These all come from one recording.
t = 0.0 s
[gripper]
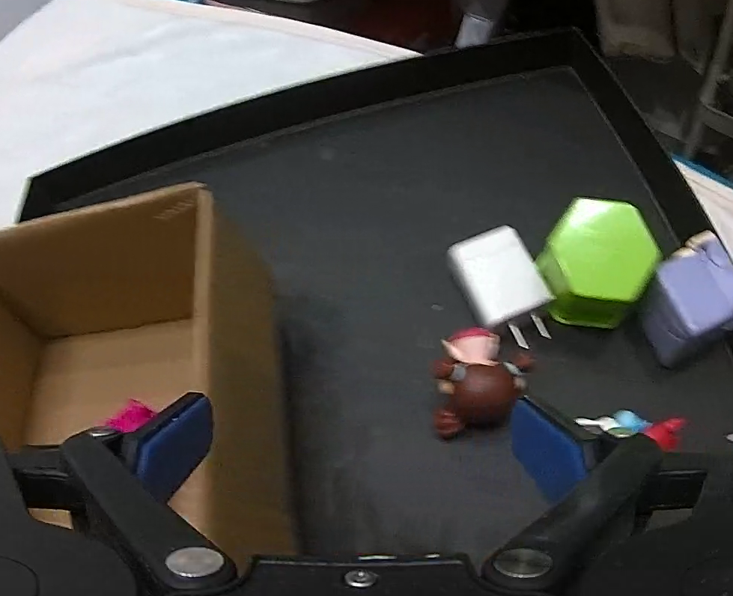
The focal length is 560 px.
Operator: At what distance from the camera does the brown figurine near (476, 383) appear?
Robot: 8.9 inches
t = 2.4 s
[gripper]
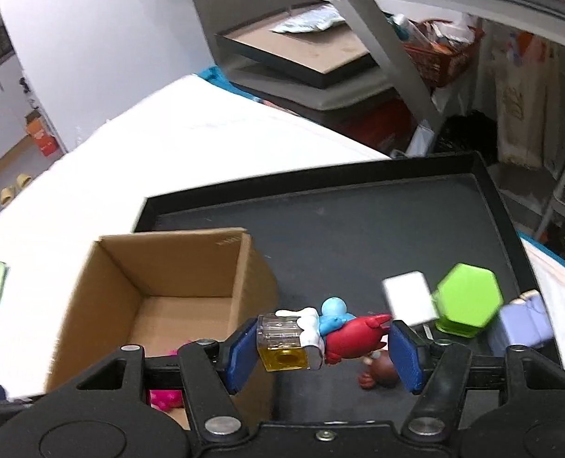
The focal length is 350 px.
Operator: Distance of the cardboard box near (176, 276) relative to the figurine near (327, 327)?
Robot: 8.0 inches
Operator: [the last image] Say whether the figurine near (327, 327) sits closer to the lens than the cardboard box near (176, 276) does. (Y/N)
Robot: Y
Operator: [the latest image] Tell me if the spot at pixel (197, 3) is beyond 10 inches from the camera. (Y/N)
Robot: Y
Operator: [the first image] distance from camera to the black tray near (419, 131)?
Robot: 13.1 inches
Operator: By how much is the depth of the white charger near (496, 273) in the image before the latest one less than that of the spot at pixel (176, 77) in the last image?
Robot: 50.1 inches
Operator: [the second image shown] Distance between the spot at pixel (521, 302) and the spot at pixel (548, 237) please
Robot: 24.8 inches
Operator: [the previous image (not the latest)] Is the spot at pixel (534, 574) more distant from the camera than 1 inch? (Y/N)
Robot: Y
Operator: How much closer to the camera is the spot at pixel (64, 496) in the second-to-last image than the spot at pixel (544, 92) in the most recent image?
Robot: 13.3 inches
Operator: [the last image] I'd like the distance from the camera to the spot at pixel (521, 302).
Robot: 8.3 inches
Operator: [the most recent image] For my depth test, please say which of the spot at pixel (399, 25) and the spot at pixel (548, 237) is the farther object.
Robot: the spot at pixel (548, 237)
